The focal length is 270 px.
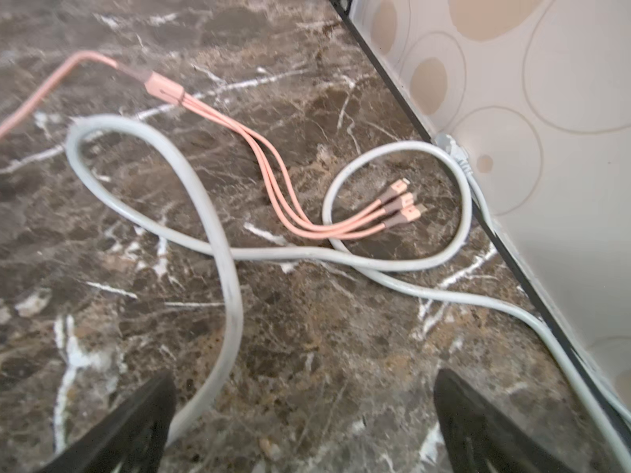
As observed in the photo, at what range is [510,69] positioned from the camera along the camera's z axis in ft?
0.783

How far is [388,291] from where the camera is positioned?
182mm

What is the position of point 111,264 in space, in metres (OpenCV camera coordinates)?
(-0.124, 0.016, 0.156)

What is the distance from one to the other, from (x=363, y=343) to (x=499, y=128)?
234 mm

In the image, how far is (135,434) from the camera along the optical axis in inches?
2.90

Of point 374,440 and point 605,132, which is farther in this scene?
point 605,132

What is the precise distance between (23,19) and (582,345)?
1.836 feet

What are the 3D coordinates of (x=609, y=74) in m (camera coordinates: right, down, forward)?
(0.199, -0.103, 0.187)

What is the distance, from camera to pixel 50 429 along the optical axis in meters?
0.122

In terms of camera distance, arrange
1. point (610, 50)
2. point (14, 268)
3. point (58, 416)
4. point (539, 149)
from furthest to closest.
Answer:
point (539, 149), point (610, 50), point (14, 268), point (58, 416)

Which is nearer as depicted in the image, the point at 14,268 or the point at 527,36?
the point at 14,268

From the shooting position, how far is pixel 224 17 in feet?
0.909

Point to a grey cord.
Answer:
(221, 262)

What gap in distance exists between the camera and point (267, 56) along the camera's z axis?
0.263 m

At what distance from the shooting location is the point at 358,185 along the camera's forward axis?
0.215 m

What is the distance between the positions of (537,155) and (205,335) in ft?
0.965

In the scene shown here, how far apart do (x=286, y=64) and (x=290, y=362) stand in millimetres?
254

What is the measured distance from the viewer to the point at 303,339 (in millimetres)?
159
